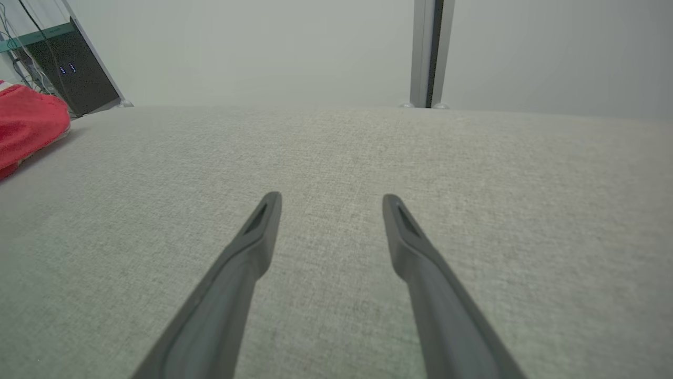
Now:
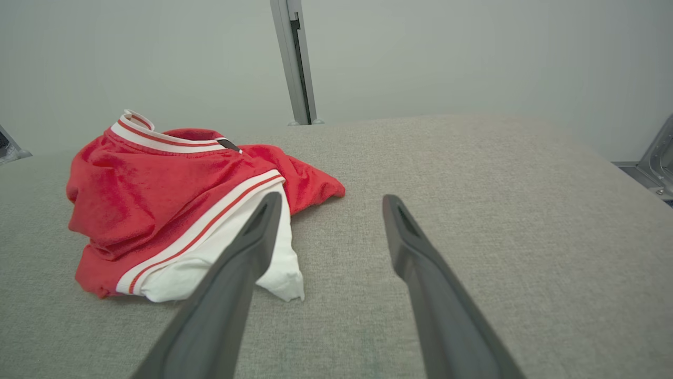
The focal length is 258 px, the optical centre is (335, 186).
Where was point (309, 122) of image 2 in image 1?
[428, 105]
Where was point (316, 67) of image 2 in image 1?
[460, 29]
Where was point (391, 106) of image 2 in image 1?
[558, 98]
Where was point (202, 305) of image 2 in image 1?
on the gripper
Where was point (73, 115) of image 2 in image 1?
[172, 69]
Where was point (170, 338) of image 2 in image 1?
on the gripper
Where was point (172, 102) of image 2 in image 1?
[269, 64]
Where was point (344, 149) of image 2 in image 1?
[571, 169]
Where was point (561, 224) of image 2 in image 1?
out of view
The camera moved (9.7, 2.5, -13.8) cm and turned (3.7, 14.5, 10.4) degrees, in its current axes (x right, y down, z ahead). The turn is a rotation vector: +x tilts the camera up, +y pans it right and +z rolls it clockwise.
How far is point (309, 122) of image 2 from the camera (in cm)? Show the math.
Same point in image 1: (428, 105)
Lens distortion: small
With the camera's turn undone = (428, 105) rotated by (-3.7, -14.5, -10.4) degrees = (345, 118)
Shift in x = 345 - 309 = 36 px
Pixels from centre = 345 - 335 = 10 px
Depth = (focal length * move right - pixels from centre * move ahead) / shift = (258 * 9.7 - 10 * (-13.8)) / 36 = (2502.6 - (-138)) / 36 = 2640.6 / 36 = 73.3 cm
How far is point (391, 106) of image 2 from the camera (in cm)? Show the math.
Same point in image 1: (558, 98)
Lens distortion: too large to triangulate
Estimated depth ≈ 68.8 cm
